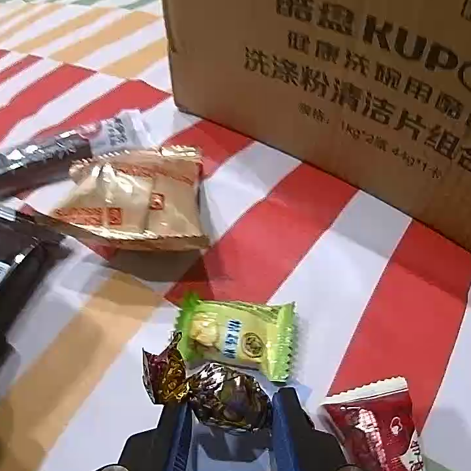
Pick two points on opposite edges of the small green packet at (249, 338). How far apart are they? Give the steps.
Actual size ≈ 4.0 cm
Edge pixels: (179, 331), (292, 343)
Apparent size = √((292 − 179)² + (343 − 331)²) = 114 px
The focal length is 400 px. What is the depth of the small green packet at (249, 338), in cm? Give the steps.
Depth = focal length × actual size / apparent size = 400 × 4.0 / 114 = 14.0 cm
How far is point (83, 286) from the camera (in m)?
0.165
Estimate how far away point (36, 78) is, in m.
0.257
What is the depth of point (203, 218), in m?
0.183
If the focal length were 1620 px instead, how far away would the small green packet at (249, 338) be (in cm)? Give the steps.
Depth = focal length × actual size / apparent size = 1620 × 4.0 / 114 = 56.8 cm
